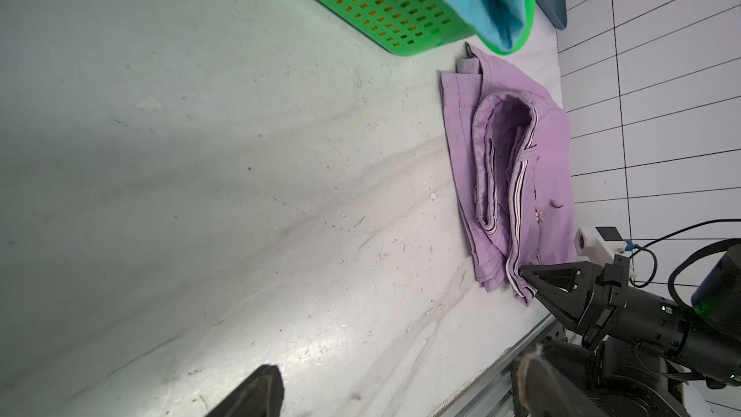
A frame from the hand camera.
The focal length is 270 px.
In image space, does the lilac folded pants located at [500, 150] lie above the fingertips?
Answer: yes
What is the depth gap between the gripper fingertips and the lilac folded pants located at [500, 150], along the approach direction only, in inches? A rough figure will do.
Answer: 10 inches
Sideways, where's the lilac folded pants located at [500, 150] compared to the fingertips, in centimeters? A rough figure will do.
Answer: 14 centimeters to the right
